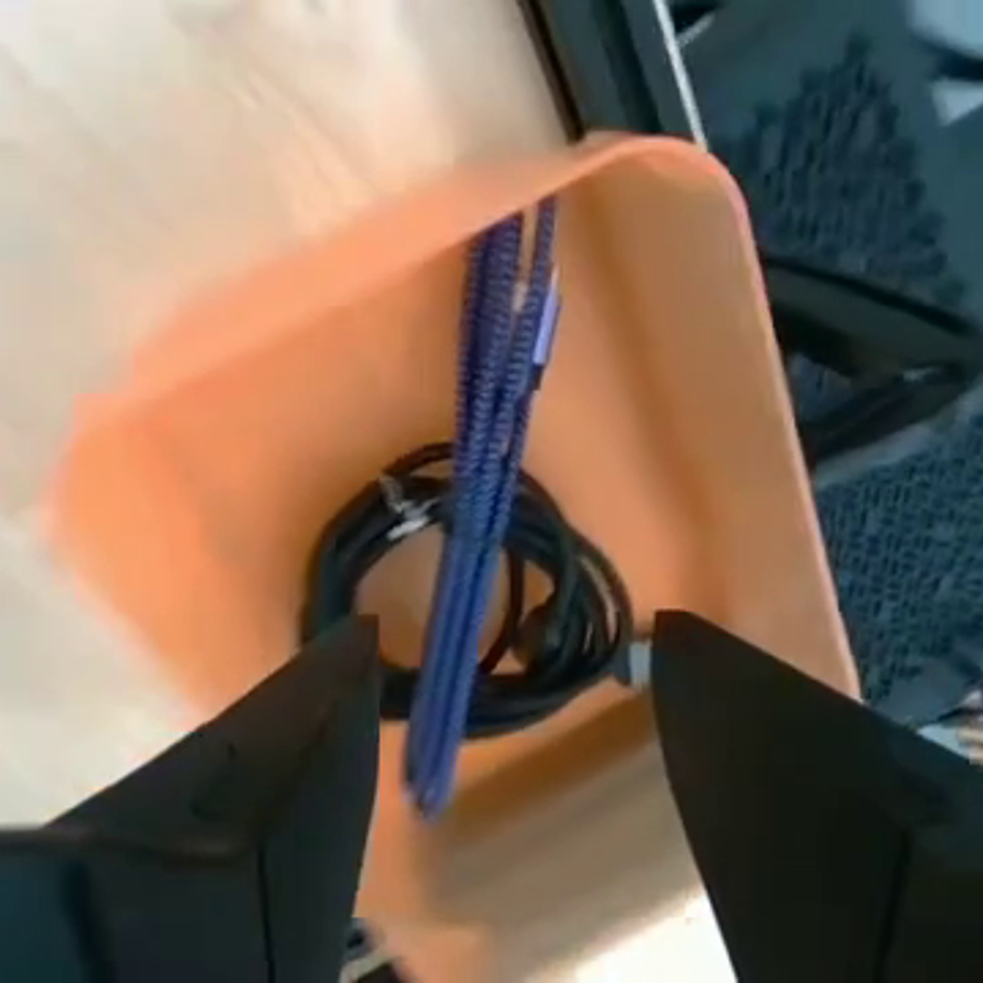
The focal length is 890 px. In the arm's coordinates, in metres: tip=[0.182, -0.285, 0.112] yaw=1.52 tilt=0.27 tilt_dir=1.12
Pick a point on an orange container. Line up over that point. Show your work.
Orange container: at (288, 383)
Where the gripper would land: (361, 380)
Error right in the picture ≈ -0.016 m
Error up in the picture ≈ 0.000 m
Picture right, in the arm's axes = (cos(yaw), sin(yaw)) = (cos(1.52), sin(1.52)) = (0.051, 0.999)
Picture up, in the arm's axes = (-sin(yaw), cos(yaw)) = (-0.999, 0.051)
Move = error right * picture right + error up * picture up = -0.016 * (0.051, 0.999) + 0.000 * (-0.999, 0.051) = (-0.001, -0.016) m
Goal = tip + move = (0.182, -0.285) + (-0.001, -0.016) = (0.181, -0.301) m
Distance to move = sqrt((-0.001)^2 + (-0.016)^2) = 0.016 m
Already lined up (within 0.02 m)? 0.016 < 0.02, so yes
